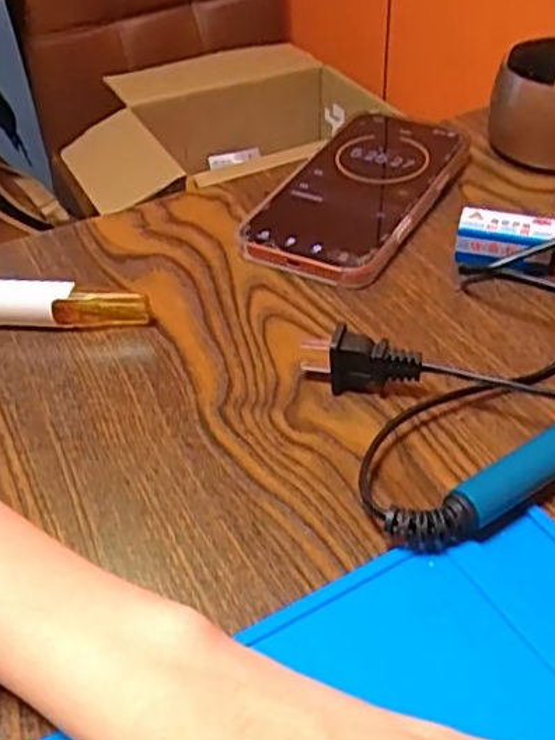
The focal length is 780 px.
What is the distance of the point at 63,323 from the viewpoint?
1.279ft

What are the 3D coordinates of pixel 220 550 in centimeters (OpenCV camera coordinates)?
(-2.1, 6.7, 28.8)

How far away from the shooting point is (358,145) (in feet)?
1.624

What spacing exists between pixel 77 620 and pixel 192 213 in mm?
306

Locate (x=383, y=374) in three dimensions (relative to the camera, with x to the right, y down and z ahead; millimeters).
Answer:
(46, 2, 339)

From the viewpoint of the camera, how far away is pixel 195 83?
1051 mm

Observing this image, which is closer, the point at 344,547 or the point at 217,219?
the point at 344,547

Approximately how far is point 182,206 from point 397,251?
13.5 cm

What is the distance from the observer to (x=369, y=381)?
0.342 m

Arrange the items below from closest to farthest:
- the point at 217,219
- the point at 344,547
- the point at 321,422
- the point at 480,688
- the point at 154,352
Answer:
the point at 480,688 → the point at 344,547 → the point at 321,422 → the point at 154,352 → the point at 217,219

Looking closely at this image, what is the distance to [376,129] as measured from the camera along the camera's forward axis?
0.506 metres

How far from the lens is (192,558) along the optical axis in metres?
0.285

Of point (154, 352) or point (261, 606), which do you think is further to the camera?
point (154, 352)

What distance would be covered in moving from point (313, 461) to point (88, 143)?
2.728ft

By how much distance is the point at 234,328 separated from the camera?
15.18 inches

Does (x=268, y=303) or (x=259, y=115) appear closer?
(x=268, y=303)

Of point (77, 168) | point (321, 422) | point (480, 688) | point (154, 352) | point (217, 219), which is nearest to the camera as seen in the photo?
point (480, 688)

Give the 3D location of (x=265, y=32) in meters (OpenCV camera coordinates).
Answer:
(-0.018, -0.513, 1.253)

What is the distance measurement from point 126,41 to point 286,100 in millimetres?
251

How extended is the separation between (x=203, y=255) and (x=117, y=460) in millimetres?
155

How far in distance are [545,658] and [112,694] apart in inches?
5.53

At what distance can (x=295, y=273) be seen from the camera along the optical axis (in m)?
0.419

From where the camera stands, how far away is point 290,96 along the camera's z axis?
1.119 m
